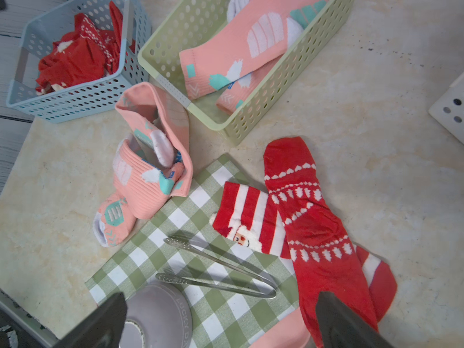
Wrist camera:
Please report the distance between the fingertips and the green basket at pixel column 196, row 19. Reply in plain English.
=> I'd put it at 40.3cm.
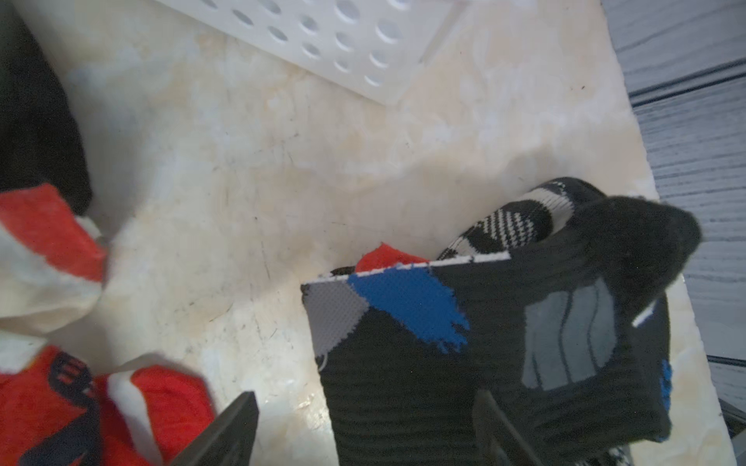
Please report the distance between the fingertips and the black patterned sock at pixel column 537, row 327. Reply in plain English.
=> I'd put it at 6.6cm.
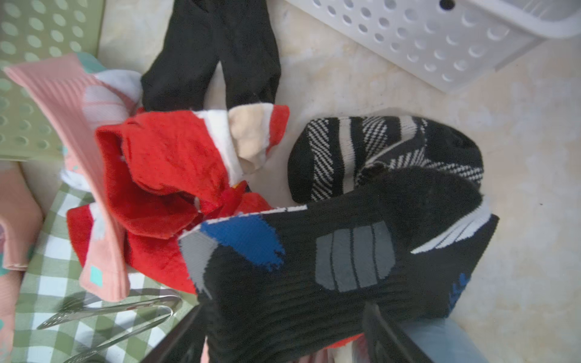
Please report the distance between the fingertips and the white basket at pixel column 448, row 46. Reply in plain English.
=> I'd put it at 17.3cm.
